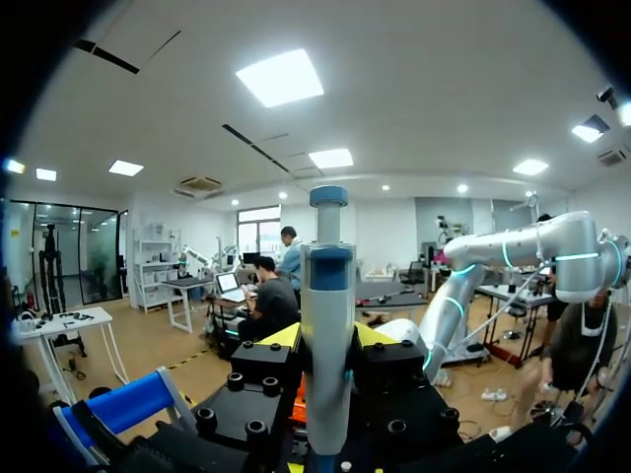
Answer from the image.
(1) Depth-wise, which is further back, the spot at pixel 315,147 or the spot at pixel 200,205?
1) the spot at pixel 200,205
2) the spot at pixel 315,147
Solution: 1
(2) Can you tell how far the spot at pixel 292,212 is from the camera?
1) 10.8 feet
2) 6.4 feet
3) 18.2 feet
Solution: 3
(3) From where the camera is, is the spot at pixel 235,288 the more distant one compared to the spot at pixel 194,166?
1) No
2) Yes
Solution: 1
(4) Looking at this photo, what's the depth of the spot at pixel 203,187?
1) 55.0 feet
2) 12.4 feet
3) 26.1 feet
4) 115.7 feet
Solution: 2
(5) From the spot at pixel 315,147, how far is the spot at pixel 487,201?
1) 4.2 feet
2) 16.8 feet
3) 2.1 feet
4) 8.4 feet
Solution: 2
(6) Give the 3D distance separating the spot at pixel 200,205 and the spot at pixel 194,166.
1) 14.8 feet
2) 7.9 feet
Solution: 2
(7) Depth to the spot at pixel 487,201, please.
1) 6.3 feet
2) 4.1 feet
3) 9.8 feet
4) 15.1 feet
Solution: 4
(8) Taking depth into account, what's the distance between the spot at pixel 292,212 and the spot at pixel 203,187?
1) 8.1 feet
2) 3.9 feet
Solution: 1
